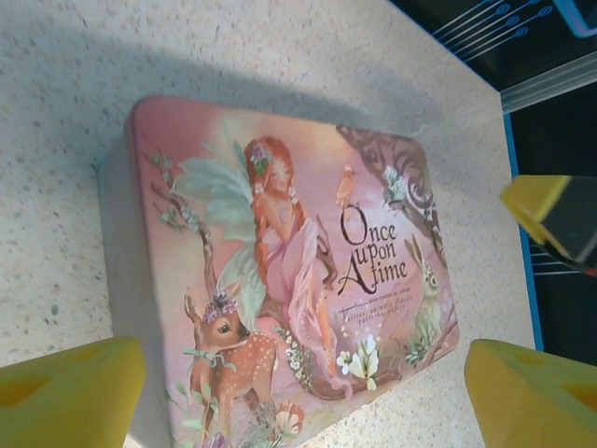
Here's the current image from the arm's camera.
How big is the depth gap between the surface at x=370, y=119 and the surface at x=236, y=93 in centimetres? Digits only. Answer: 11.8
What's the z-distance of the surface at x=256, y=312 from the camera in centimetres? Digits only. Answer: 18.2
The surface at x=128, y=155 is how far from the camera in centimetres? Digits only. Answer: 15.8
What's the distance from my viewpoint to the surface at x=143, y=25 in centimetres? Digits only. Answer: 25.9
What's the length of the vector from the surface at x=370, y=119 to the surface at x=143, y=25 in centimetres? Digits only. Answer: 25.5
Give me the depth of the surface at x=261, y=77. In centimetres, please. Digits only. Answer: 32.4
What's the camera's distance to the surface at x=379, y=405 in centimetres? Digits only. Answer: 35.0
